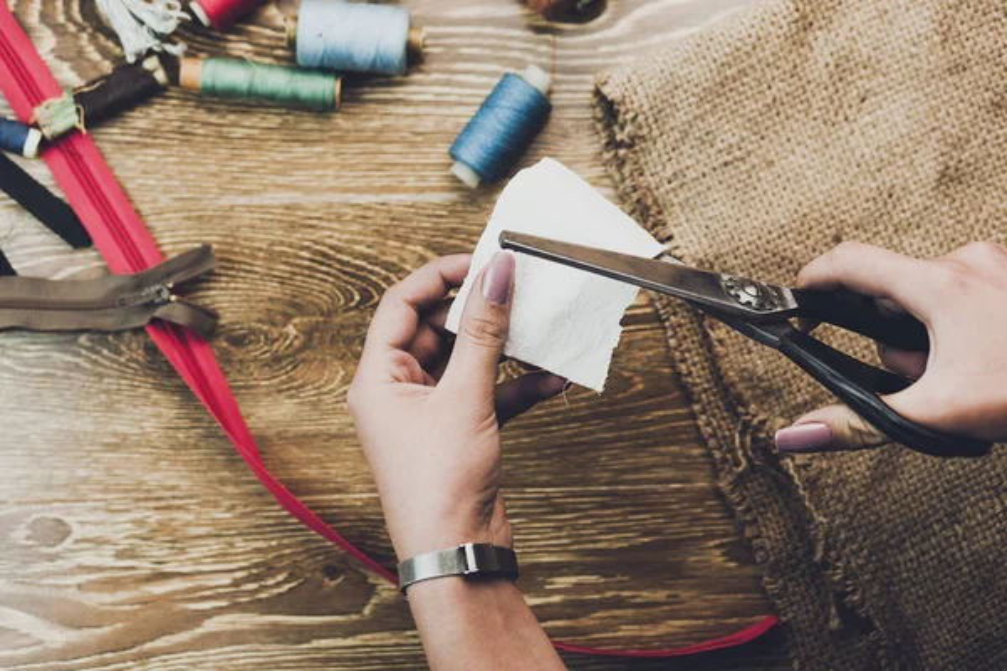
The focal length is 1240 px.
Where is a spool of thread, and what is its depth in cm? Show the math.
Position in the image: (260, 83)
Opposite edges: (178, 71), (338, 93)
Span in pixels = sqrt((338 - 178)^2 + (93 - 71)^2) = 162 px
Actual span: about 7.4 cm
Depth = focal length * actual span / span in pixels = 1240 * 7.4 / 162 = 56.6 cm
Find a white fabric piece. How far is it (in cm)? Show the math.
Position in the image: (558, 291)
Opposite edges: (547, 158), (573, 381)
Span in pixels = sqrt((573 - 547)^2 + (381 - 158)^2) = 225 px
Actual span: about 8.9 cm
Depth = focal length * actual span / span in pixels = 1240 * 8.9 / 225 = 49.0 cm
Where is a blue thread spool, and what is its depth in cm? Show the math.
Position in the image: (502, 126)
Opposite edges: (462, 182), (544, 71)
Span in pixels = sqrt((544 - 462)^2 + (182 - 71)^2) = 138 px
Actual span: about 6.3 cm
Depth = focal length * actual span / span in pixels = 1240 * 6.3 / 138 = 56.6 cm
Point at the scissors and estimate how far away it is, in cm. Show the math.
Position in the image: (779, 332)
Opposite edges: (504, 232), (987, 443)
Span in pixels = sqrt((987 - 504)^2 + (443 - 232)^2) = 527 px
Actual span: about 19.9 cm
Depth = focal length * actual span / span in pixels = 1240 * 19.9 / 527 = 46.8 cm
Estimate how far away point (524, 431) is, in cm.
58.7
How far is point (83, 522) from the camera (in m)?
0.582
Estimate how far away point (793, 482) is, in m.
0.576
